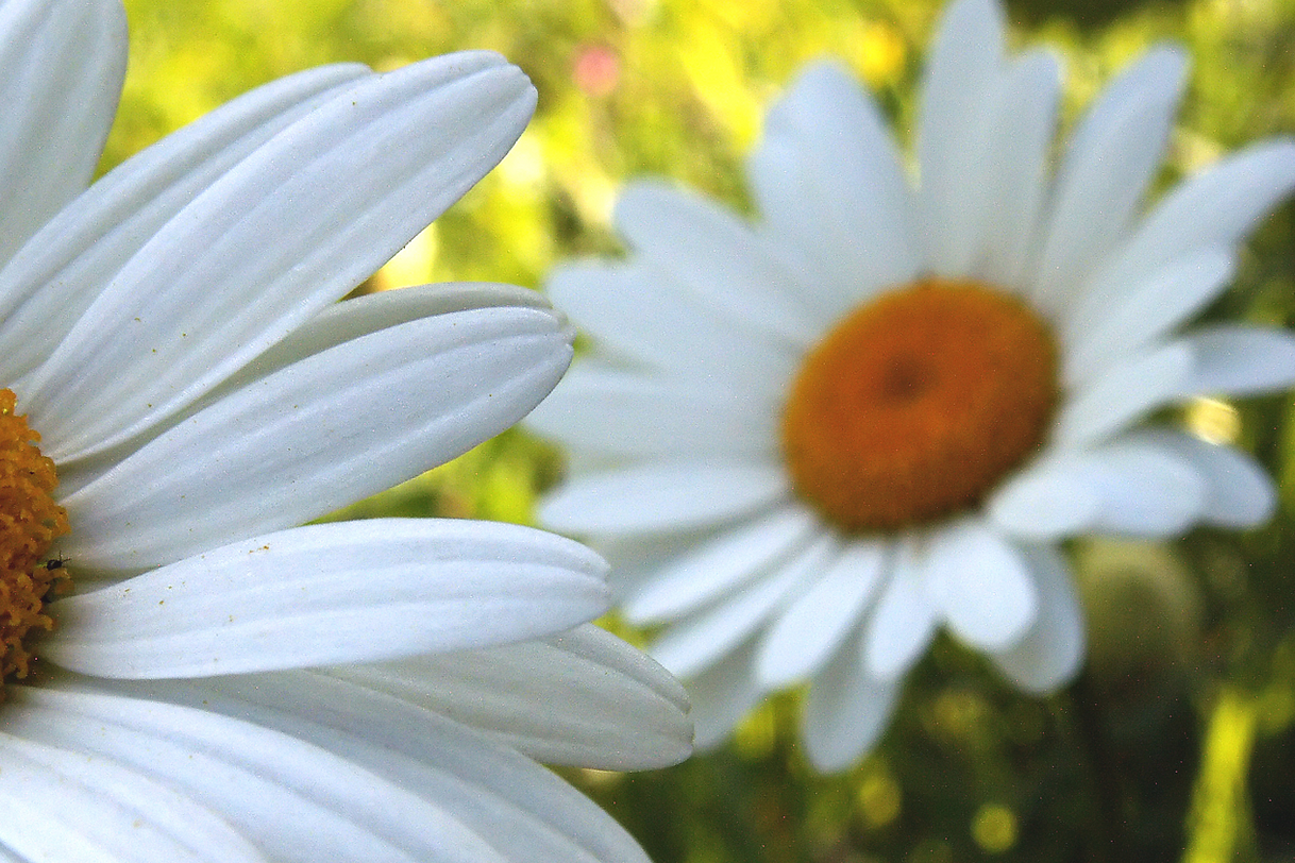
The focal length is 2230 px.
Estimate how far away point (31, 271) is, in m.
0.087
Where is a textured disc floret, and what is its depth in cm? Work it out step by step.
Position in the image: (918, 406)
Edges: (794, 487), (1043, 323)
Apparent span = √((1043 - 794)² + (487 - 323)²) = 298 px
True span ≈ 1.7 cm
Distance = focal length · true span / apparent span = 2230 · 1.7 / 298 = 12.7 cm
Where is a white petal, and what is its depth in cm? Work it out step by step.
Position in the image: (331, 597)
Edges: (45, 647), (603, 570)
Apparent span = √((603 - 45)² + (647 - 570)²) = 563 px
True span ≈ 1.9 cm
Distance = focal length · true span / apparent span = 2230 · 1.9 / 563 = 7.5 cm
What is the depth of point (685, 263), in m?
0.144
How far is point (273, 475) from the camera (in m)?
0.081
